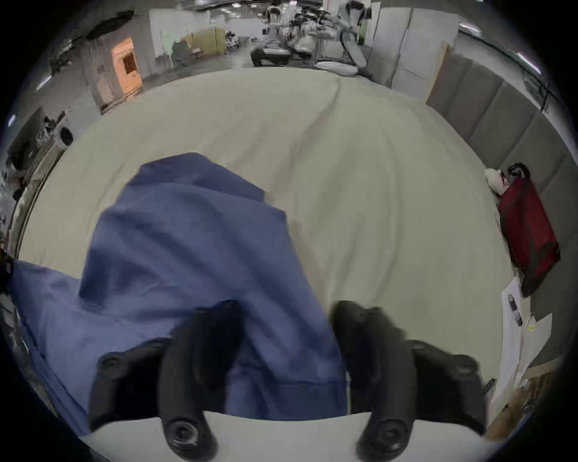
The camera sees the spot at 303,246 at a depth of 12.0 centimetres.
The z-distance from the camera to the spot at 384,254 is 12.0 centimetres.
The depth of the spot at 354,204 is 14.0 centimetres.
